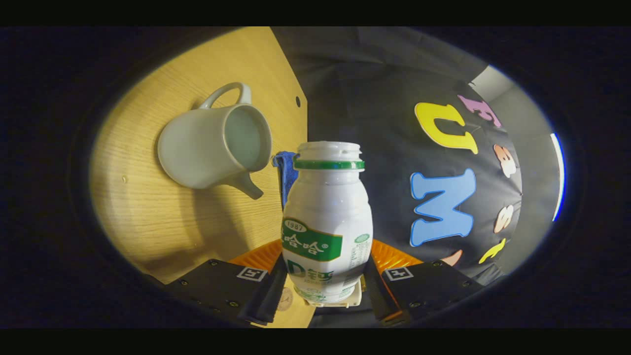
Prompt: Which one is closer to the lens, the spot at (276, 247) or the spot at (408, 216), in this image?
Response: the spot at (276, 247)

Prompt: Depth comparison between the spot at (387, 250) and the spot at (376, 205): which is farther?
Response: the spot at (376, 205)

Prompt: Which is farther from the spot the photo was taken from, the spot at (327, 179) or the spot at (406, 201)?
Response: the spot at (406, 201)

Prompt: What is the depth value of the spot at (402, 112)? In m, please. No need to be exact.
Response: 0.45 m

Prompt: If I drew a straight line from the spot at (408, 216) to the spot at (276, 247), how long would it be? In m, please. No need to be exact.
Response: 0.51 m

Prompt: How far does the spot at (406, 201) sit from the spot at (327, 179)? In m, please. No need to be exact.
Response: 0.51 m

